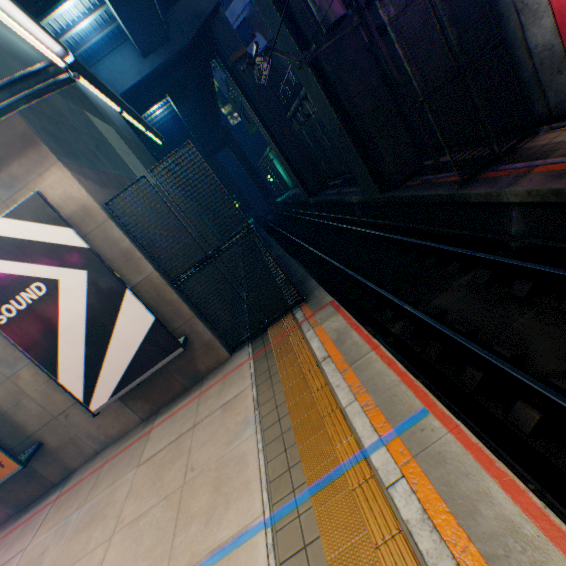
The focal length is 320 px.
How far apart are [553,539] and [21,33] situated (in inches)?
300

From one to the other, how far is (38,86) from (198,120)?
132ft

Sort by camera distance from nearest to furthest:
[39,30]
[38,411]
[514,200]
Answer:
1. [39,30]
2. [514,200]
3. [38,411]

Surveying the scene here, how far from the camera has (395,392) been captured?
428 cm

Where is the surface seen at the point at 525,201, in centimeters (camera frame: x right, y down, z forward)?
(522, -174, 677)

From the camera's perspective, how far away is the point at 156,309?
8.12 meters

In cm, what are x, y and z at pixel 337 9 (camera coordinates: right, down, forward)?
(157, -779, 921)

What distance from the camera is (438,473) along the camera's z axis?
3112 mm

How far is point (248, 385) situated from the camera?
684 centimetres

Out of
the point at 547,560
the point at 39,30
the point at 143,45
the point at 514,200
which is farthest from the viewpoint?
the point at 143,45

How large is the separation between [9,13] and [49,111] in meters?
5.54

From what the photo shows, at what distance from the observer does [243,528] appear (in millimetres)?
3939

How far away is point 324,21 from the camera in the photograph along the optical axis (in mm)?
9433

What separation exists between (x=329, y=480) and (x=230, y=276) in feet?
46.4

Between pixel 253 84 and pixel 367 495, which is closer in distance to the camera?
pixel 367 495

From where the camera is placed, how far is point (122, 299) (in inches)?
280

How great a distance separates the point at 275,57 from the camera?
89.3 ft

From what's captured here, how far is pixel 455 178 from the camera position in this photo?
31.6 ft

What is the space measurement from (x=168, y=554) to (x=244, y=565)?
1489mm

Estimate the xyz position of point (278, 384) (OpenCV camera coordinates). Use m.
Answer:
(-0.08, 1.98, 6.20)

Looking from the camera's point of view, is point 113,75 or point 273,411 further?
point 113,75

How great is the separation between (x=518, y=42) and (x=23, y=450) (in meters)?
16.2

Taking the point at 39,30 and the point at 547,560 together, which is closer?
the point at 547,560
